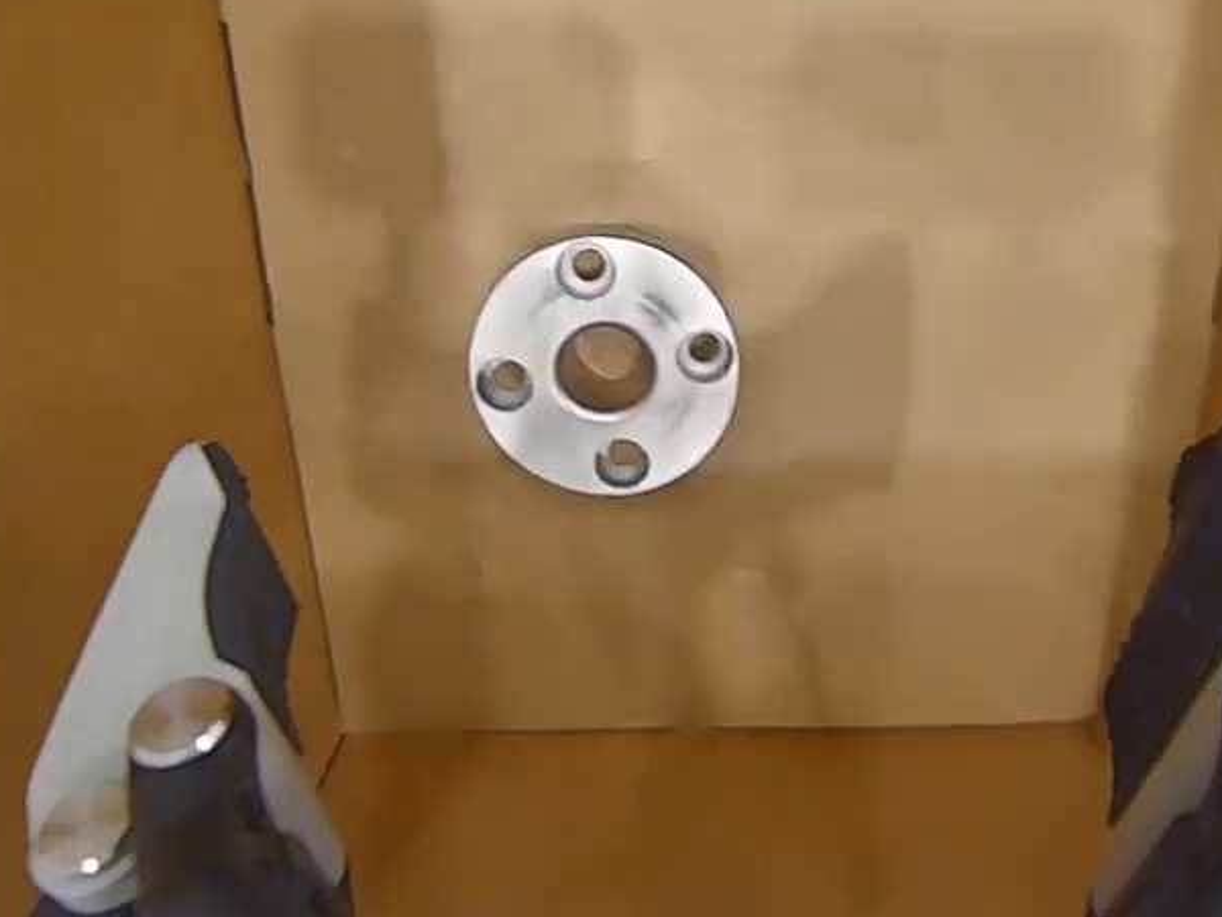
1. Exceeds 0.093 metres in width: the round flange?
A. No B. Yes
A
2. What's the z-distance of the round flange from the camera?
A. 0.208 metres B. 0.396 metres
A
